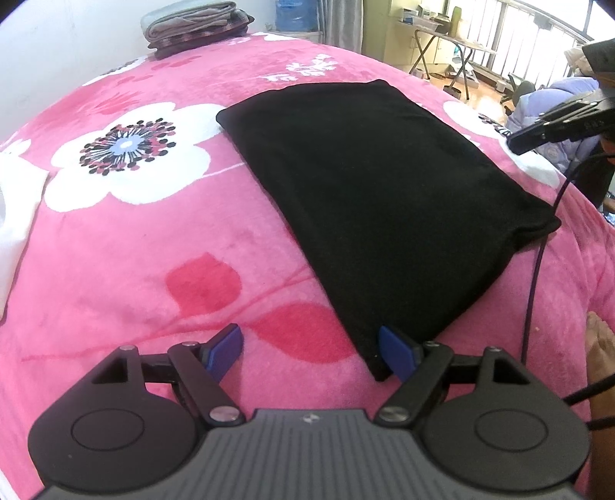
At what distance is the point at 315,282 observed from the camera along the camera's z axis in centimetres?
17.1

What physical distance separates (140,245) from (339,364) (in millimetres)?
157

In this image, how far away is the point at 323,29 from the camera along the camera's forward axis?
1.272 metres

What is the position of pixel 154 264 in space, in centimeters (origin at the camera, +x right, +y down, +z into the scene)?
(-10.2, -0.1, 17.3)

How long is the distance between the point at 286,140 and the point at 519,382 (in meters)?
0.238

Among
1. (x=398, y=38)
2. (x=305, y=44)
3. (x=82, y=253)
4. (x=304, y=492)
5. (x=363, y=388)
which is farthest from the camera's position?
(x=398, y=38)

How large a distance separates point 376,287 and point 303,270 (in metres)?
0.045

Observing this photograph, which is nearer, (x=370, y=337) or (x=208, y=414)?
(x=208, y=414)

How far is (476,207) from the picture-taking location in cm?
20.0

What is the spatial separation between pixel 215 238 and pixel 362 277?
101mm

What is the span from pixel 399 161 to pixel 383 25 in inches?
72.38

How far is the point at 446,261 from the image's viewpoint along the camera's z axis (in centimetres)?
17.2

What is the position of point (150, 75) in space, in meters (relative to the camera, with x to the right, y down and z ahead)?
(-0.315, -0.382, 0.420)

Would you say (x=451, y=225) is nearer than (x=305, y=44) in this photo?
Yes

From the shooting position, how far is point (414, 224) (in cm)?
18.7

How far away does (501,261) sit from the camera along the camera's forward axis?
17.4 cm

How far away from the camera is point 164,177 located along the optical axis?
225mm

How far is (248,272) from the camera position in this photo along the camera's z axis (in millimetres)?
173

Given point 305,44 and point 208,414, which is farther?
point 305,44

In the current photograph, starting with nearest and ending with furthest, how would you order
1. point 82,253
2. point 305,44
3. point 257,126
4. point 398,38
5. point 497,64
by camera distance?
point 82,253, point 257,126, point 305,44, point 398,38, point 497,64

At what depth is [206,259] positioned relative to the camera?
17.8 centimetres

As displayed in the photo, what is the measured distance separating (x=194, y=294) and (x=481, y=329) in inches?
7.02

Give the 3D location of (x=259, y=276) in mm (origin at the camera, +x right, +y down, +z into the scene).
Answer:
(-29, 7, 172)
